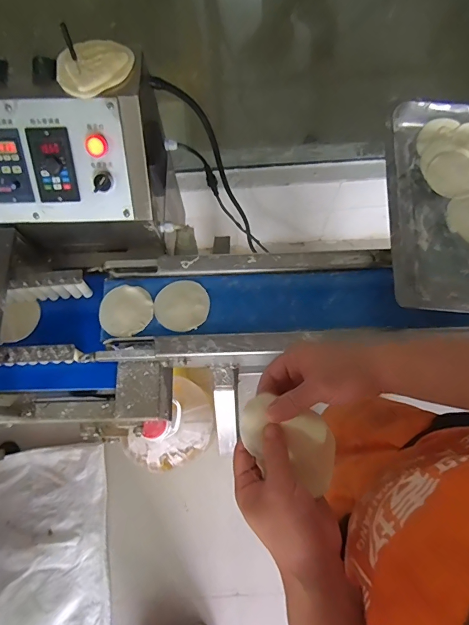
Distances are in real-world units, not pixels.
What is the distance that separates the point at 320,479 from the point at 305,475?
0.01 metres

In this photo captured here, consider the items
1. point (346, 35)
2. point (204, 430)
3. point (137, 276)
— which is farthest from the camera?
point (346, 35)

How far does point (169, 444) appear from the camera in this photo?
3.225 ft

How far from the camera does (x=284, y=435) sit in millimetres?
384

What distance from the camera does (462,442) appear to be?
15.44 inches

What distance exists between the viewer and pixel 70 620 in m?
1.19

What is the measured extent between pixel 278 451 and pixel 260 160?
3.200ft

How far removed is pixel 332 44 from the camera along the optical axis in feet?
5.19

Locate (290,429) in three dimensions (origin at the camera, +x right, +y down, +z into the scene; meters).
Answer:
(0.055, 0.116, 0.390)

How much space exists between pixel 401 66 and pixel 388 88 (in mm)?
101

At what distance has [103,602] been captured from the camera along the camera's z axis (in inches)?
47.03

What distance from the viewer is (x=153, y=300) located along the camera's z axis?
626 millimetres

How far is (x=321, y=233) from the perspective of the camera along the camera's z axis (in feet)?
4.73

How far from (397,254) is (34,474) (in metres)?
1.33

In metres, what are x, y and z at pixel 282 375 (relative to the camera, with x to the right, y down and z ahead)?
(0.051, 0.068, 0.418)

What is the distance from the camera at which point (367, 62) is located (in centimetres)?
156.4

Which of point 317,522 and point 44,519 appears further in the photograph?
point 44,519

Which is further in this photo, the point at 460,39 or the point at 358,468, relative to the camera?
the point at 460,39

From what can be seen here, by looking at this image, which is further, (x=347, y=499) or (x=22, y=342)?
(x=22, y=342)

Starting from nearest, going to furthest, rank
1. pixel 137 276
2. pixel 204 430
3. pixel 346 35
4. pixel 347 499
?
pixel 347 499
pixel 137 276
pixel 204 430
pixel 346 35

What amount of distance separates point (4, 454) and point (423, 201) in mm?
1411

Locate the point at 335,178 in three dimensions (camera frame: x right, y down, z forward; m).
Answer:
(0.305, -0.405, 1.183)

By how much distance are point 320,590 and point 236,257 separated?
0.46 meters
